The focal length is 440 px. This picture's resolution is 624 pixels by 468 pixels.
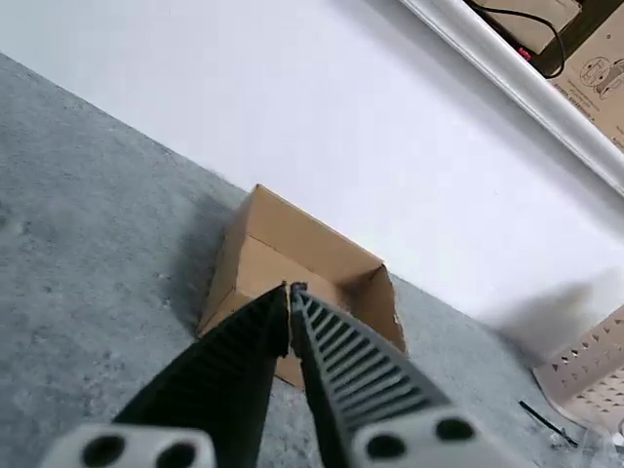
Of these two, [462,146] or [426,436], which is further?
[462,146]

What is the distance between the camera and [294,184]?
19.15 inches

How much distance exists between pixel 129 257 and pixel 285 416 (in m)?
0.153

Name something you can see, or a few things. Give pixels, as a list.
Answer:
- cardboard box [244, 278]

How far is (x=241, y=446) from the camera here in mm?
83

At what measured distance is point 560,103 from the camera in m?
0.440

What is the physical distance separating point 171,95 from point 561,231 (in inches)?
18.70

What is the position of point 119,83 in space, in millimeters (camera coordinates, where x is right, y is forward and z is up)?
(-185, 420, 144)

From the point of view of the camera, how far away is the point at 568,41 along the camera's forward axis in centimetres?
47.6

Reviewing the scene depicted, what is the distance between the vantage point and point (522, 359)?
0.646 m

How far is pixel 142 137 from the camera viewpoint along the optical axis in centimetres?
44.1

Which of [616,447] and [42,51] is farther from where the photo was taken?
[616,447]

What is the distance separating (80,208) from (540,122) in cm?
43.1

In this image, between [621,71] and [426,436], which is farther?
[621,71]

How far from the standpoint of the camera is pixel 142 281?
301 millimetres

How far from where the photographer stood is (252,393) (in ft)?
0.303

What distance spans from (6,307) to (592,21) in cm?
58.1

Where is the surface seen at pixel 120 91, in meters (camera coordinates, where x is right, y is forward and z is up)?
(-0.185, 0.423, 0.138)
